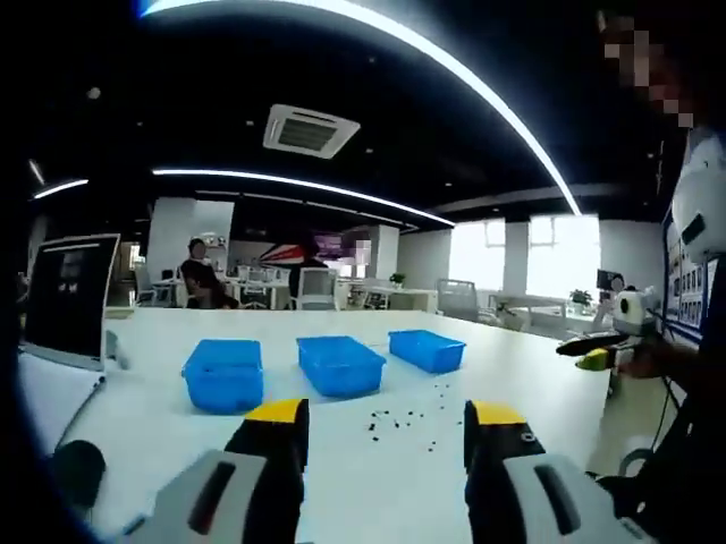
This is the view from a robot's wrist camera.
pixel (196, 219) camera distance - 2.99 m
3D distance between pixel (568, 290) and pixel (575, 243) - 0.94 m
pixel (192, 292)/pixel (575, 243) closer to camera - pixel (192, 292)
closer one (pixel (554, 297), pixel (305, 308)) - pixel (305, 308)
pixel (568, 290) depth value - 3.48 m
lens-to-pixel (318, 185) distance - 3.60 m
